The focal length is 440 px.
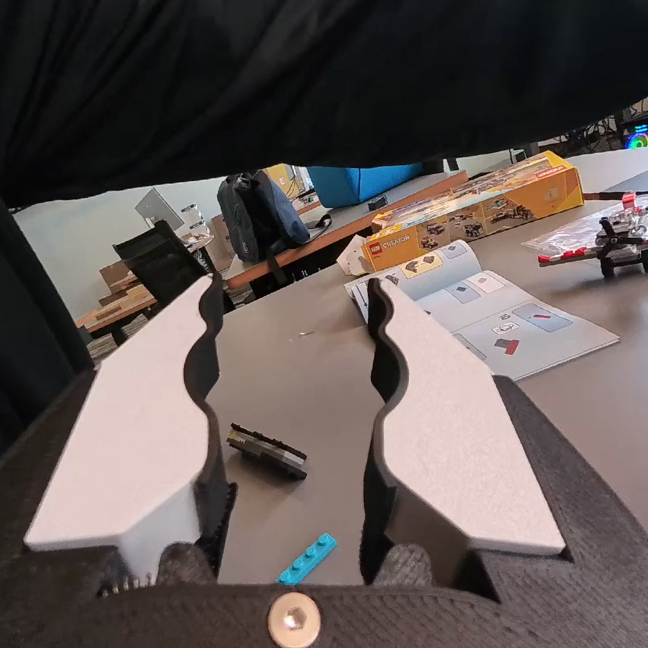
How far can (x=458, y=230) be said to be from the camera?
581 mm

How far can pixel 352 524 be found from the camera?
0.730ft

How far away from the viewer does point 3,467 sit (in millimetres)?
68

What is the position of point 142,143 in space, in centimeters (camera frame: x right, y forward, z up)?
(-11.5, 27.0, 11.4)

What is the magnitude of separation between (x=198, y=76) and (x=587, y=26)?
19.9 centimetres

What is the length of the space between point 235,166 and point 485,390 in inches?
10.29

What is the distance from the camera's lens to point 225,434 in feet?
1.206

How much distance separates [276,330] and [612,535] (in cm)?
51.8

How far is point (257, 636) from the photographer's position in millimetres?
49

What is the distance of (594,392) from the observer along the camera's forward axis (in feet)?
0.796

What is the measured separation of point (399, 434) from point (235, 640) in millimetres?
42

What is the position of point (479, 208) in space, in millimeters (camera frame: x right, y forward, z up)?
(191, 562, 144)

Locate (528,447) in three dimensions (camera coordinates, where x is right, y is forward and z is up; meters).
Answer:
(0.036, 0.081, -0.022)

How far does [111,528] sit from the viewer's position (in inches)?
2.43

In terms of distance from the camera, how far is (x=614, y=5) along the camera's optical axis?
210 mm

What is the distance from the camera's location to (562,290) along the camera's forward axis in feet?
1.187
